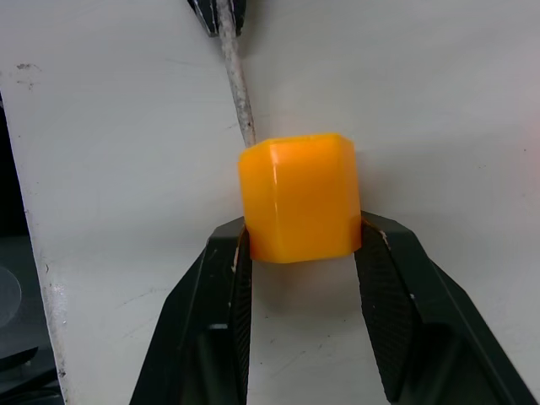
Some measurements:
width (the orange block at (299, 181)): 3.0 centimeters.
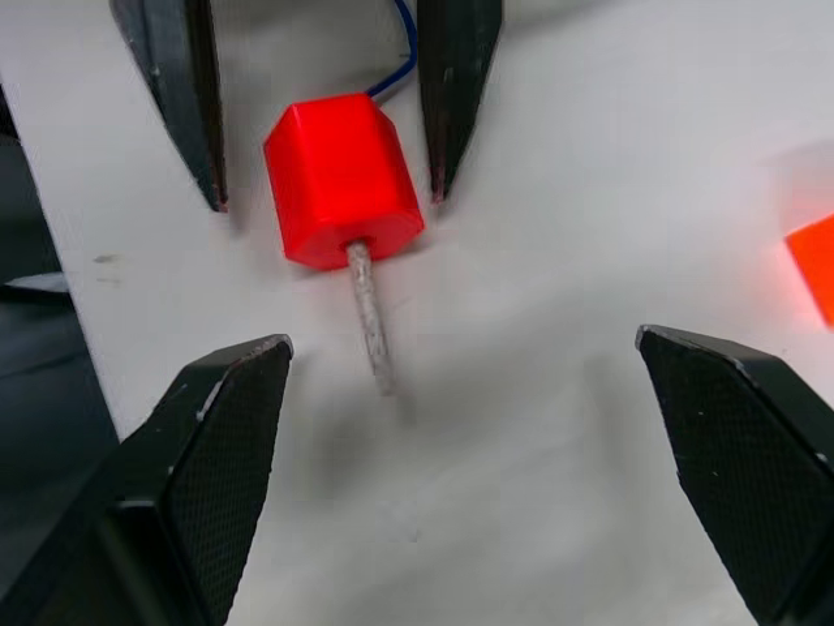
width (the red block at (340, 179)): 3.1 centimeters.
